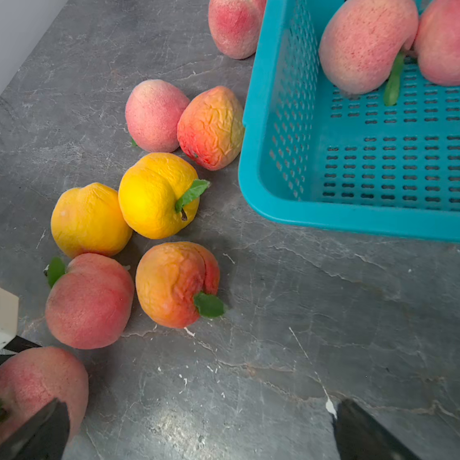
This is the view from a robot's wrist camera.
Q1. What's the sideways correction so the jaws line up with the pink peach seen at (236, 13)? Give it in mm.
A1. I'd say 33 mm right.

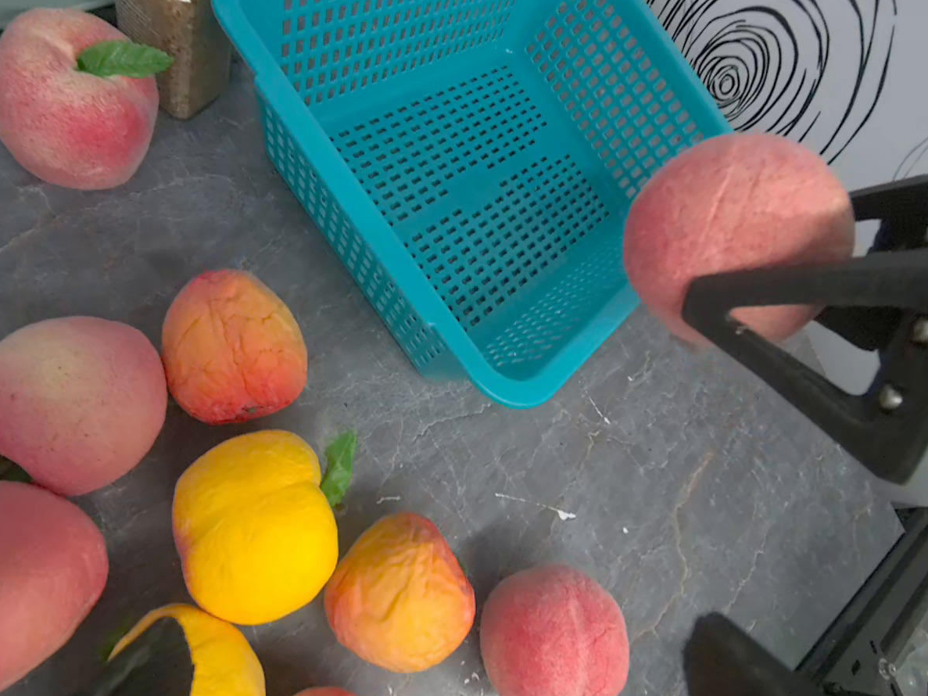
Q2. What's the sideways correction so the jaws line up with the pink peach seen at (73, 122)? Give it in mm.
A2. I'd say 169 mm left.

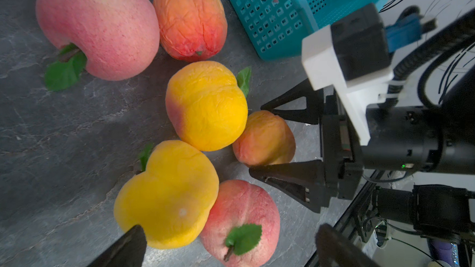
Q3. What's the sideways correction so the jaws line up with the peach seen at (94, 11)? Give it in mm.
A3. I'd say 82 mm left.

